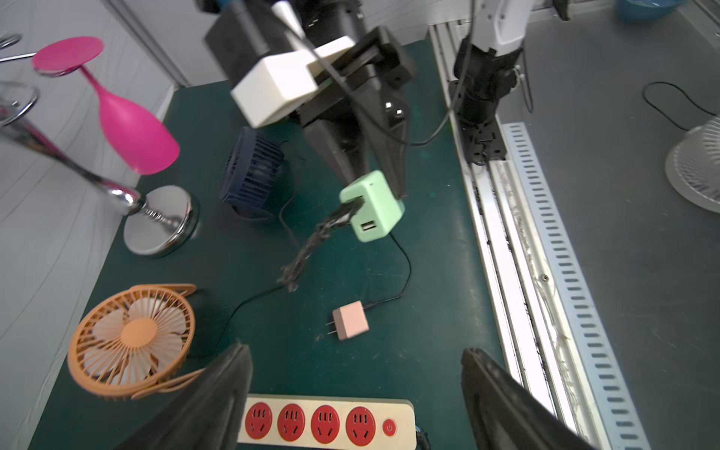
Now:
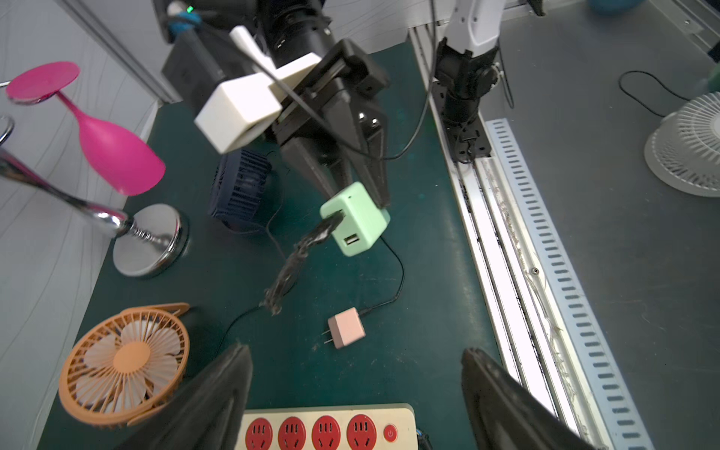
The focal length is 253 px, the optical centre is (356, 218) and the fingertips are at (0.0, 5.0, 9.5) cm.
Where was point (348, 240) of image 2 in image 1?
[365, 226]
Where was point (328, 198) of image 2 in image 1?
[347, 184]
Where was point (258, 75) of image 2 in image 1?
[300, 53]
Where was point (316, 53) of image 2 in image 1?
[350, 37]
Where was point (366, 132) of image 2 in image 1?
[390, 122]
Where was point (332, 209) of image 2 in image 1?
[353, 195]
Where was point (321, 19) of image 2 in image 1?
[354, 2]
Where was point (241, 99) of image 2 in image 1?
[281, 75]
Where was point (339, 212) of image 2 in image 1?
[359, 198]
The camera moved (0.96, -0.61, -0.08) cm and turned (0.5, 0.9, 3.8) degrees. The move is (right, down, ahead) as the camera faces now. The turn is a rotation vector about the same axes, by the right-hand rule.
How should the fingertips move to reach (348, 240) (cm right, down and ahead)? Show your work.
In image 1: (365, 226)
Lens distortion: small
Corrected for the turn = (365, 226) rotated by (-0.5, -0.9, -3.8) degrees = (362, 228)
Parallax in x = 362 - 348 = 14 px
Pixels from centre = 362 - 356 = 6 px
Depth = (focal length * move right - pixels from centre * move ahead) / parallax = (253 * 0.96 - 6 * (-0.08)) / 14 = (242.88 - (-0.48)) / 14 = 243.36 / 14 = 17.4 cm
Right of the camera = (x - centre x) * depth / focal length = (348 - 356) * 17.4 / 253 = -0.6 cm
Down from the camera = (y - centre y) * depth / focal length = (240 - 218) * 17.4 / 253 = 1.5 cm
Offset = (right, down, depth) - fingertips = (-0.6, 1.5, 17.4) - (0.0, 5.0, 9.5) = (-0.6, -3.5, 7.9) cm
Would closing now pinch that exact spot? no
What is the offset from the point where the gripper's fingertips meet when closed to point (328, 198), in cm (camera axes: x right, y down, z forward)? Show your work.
In image 1: (347, 184)
Lens distortion: small
Corrected for the turn = (347, 184) rotated by (-0.5, -0.9, -3.8) degrees = (341, 187)
Parallax in x = 341 - 328 = 13 px
Pixels from centre = 341 - 356 = -15 px
Depth = (focal length * move right - pixels from centre * move ahead) / parallax = (253 * 0.96 - (-15) * (-0.08)) / 13 = (242.88 - 1.2) / 13 = 241.68 / 13 = 18.6 cm
Right of the camera = (x - centre x) * depth / focal length = (328 - 356) * 18.6 / 253 = -2.1 cm
Down from the camera = (y - centre y) * depth / focal length = (198 - 218) * 18.6 / 253 = -1.5 cm
Offset = (right, down, depth) - fingertips = (-2.1, -1.5, 18.6) - (0.0, 5.0, 9.5) = (-2.1, -6.5, 9.1) cm
Would closing now pinch that exact spot? no
